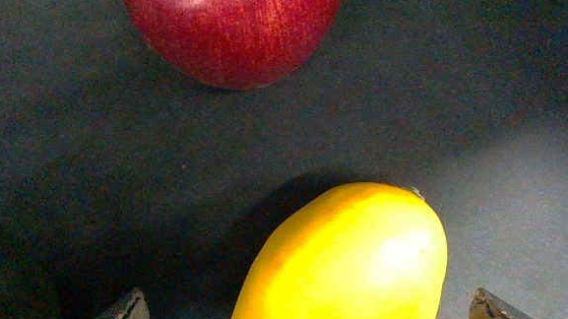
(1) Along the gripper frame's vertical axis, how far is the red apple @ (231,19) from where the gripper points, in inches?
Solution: 2.4 up
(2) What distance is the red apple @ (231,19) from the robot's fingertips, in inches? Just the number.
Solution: 3.5
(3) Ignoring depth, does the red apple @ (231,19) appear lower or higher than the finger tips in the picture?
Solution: higher
